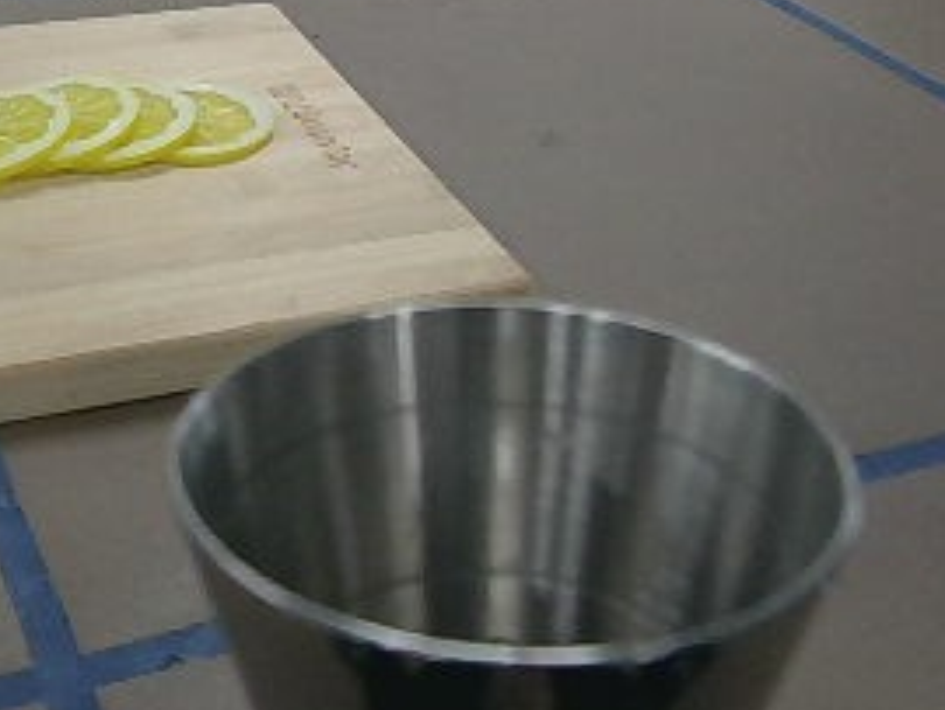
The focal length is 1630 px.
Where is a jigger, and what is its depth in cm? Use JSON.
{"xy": [516, 547], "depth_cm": 14.9}
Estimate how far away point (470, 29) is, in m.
0.69
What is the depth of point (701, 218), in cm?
53.6
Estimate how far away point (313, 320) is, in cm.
43.7
